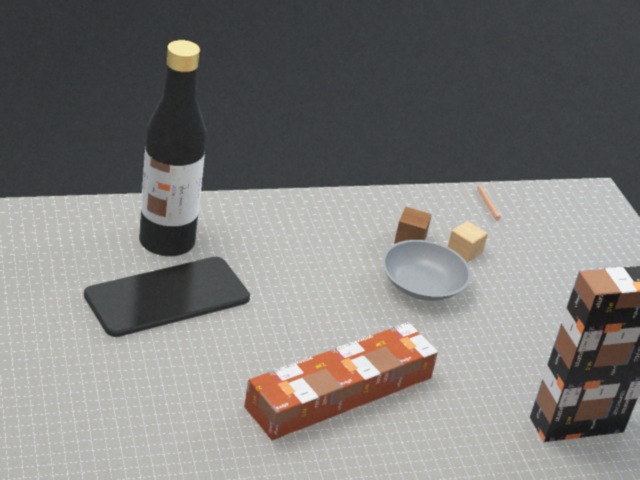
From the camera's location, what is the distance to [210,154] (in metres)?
2.846

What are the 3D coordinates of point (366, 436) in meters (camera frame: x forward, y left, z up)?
(1.160, -0.043, -0.180)

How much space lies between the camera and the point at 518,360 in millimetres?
1274

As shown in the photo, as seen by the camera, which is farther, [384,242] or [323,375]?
[384,242]

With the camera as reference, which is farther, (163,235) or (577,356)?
(163,235)

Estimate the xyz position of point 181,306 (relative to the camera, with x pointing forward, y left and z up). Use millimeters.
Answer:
(1255, 137, -66)

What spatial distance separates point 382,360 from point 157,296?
0.239 m

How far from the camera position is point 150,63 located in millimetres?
3128

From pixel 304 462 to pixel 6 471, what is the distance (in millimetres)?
257

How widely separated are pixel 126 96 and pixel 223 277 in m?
1.769

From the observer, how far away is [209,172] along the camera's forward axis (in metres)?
2.789

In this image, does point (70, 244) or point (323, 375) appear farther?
point (70, 244)

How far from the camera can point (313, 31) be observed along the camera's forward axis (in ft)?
11.099

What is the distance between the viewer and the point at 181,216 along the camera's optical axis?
4.266ft

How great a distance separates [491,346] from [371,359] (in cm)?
15.8

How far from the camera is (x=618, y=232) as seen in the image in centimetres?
148.2

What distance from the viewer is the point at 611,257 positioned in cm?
143.9
